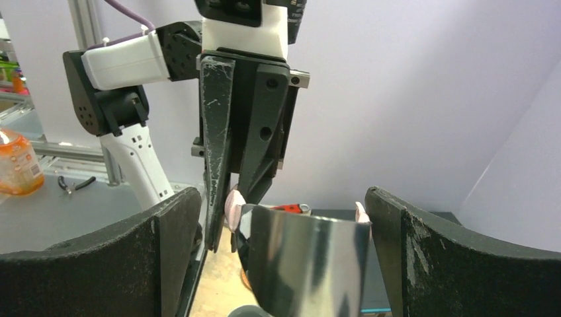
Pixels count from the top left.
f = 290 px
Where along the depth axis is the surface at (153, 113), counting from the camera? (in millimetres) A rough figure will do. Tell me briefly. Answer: From the lens, the surface at (153, 113) is about 734mm away.
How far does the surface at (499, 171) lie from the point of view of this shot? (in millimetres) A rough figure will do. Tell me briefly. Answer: The camera depth at the surface at (499, 171) is 760mm.
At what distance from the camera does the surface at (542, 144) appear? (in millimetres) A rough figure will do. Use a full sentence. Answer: In camera coordinates, the surface at (542, 144) has a depth of 658mm.
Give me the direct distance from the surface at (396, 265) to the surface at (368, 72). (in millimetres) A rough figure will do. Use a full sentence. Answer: The 3D distance between the surface at (396, 265) and the surface at (368, 72) comes to 623mm.
